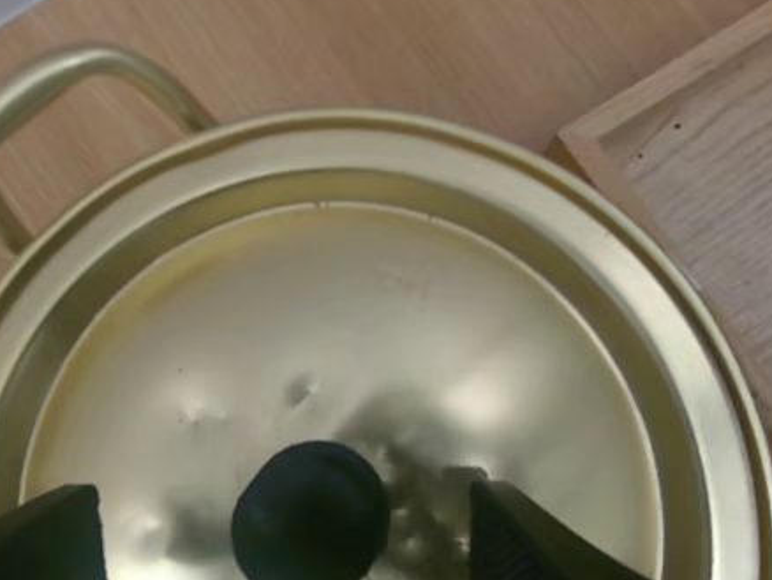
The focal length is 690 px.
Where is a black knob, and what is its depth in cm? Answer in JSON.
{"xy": [311, 522], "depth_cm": 10.8}
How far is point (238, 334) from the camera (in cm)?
14.7
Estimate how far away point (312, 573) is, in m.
0.108
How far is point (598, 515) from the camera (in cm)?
13.4
